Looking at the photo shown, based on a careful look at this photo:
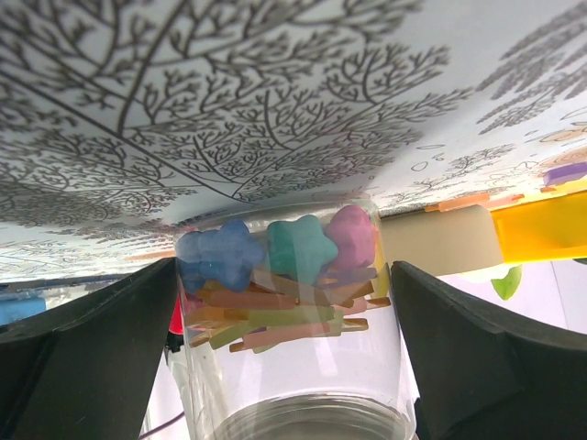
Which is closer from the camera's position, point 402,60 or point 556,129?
point 402,60

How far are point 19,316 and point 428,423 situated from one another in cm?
79.9

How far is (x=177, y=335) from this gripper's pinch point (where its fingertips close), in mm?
501

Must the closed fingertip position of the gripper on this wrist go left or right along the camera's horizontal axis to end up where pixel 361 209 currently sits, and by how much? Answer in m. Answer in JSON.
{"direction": "right", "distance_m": 0.028}

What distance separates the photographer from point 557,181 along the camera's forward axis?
0.167 metres

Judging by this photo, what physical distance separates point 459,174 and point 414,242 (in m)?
0.112

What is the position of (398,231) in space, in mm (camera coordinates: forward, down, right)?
(239, 5, 74)

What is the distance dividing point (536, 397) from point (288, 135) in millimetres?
63

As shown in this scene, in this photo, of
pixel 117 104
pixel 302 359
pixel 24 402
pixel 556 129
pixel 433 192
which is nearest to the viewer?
pixel 117 104

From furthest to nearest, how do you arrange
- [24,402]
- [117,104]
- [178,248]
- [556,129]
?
1. [178,248]
2. [556,129]
3. [24,402]
4. [117,104]

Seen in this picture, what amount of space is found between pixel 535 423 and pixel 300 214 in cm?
7.8

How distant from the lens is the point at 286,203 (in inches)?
4.95

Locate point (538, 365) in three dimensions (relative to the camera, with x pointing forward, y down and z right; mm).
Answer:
(61, 24, 43)

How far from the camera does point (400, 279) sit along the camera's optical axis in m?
0.135

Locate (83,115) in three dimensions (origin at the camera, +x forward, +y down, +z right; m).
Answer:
(0.043, -0.013, -0.024)

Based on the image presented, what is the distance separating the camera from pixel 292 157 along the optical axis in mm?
74

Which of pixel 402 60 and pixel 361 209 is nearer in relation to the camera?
pixel 402 60

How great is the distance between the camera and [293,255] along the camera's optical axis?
0.371ft

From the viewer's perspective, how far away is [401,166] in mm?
100

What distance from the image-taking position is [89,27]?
0.029m

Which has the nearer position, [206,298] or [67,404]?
[67,404]

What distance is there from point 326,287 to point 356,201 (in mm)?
37

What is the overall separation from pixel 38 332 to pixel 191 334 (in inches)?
2.51

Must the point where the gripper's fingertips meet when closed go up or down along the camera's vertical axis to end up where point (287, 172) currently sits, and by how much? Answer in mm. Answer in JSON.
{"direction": "up", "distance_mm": 30}

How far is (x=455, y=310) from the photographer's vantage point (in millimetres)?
92

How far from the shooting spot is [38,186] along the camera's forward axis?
64 mm

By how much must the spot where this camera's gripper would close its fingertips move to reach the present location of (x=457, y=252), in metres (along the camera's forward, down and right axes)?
(0.075, 0.000, 0.109)
